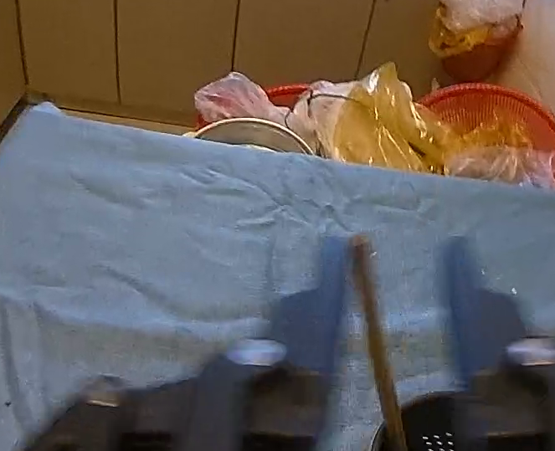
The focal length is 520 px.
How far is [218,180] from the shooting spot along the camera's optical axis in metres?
0.477

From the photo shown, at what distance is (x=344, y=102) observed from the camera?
790mm

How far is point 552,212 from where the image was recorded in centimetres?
49.5

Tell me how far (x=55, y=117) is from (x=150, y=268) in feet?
0.730

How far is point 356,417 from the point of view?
33.6cm

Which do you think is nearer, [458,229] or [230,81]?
[458,229]

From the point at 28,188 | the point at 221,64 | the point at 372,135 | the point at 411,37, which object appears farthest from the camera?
the point at 221,64

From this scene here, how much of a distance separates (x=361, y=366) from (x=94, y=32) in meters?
1.397

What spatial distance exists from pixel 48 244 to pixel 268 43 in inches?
45.17

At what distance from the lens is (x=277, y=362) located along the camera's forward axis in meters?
0.084

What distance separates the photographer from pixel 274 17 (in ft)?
4.407

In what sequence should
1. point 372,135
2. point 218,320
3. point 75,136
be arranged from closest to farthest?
point 218,320 < point 75,136 < point 372,135

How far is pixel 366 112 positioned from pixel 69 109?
4.048 ft

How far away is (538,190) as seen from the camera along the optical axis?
51.9 centimetres

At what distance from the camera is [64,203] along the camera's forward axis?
43.3 centimetres

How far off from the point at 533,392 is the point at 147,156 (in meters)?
0.455

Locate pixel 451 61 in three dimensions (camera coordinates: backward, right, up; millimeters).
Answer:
(-1176, 428, 404)

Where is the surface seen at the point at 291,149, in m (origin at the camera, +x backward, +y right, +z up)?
(-0.830, 0.023, 0.123)

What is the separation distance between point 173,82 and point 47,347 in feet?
4.284

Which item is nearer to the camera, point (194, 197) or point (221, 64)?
point (194, 197)

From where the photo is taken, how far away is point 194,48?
1.436m

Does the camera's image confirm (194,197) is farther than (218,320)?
Yes

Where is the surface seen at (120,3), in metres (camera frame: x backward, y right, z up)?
(-1.347, -0.480, 0.604)
